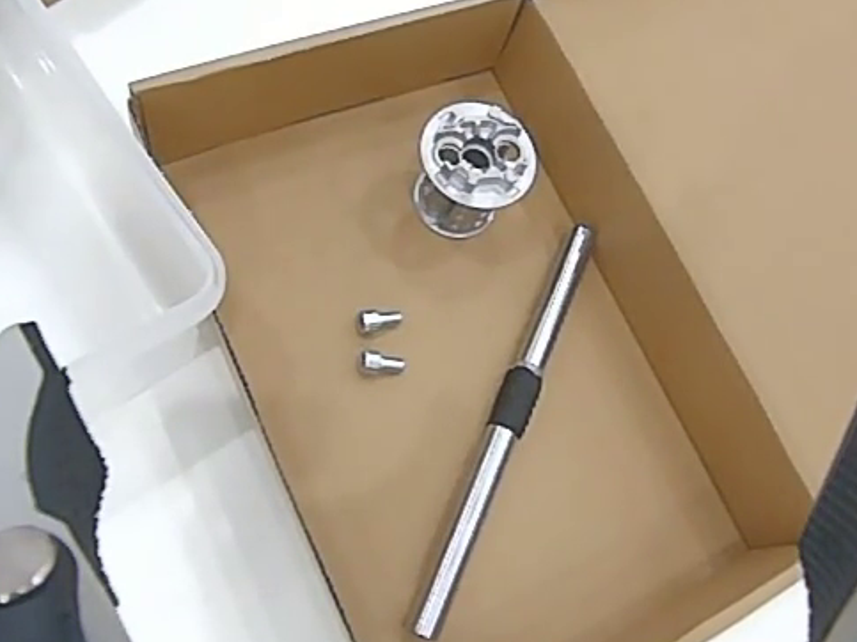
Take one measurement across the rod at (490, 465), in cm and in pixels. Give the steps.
Real size ≈ 21.2 cm
Opposite edges: (426, 639), (581, 224)
Size in the image = √((581 - 426)² + (639 - 224)²) = 443 px
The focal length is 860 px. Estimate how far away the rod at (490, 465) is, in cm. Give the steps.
Depth = focal length · real size / size in the image = 860 · 21.2 / 443 = 41.2 cm
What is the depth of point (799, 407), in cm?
39.6
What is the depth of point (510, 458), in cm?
40.6
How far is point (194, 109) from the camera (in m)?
0.402
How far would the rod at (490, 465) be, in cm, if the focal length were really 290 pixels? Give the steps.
Depth = focal length · real size / size in the image = 290 · 21.2 / 443 = 13.9 cm
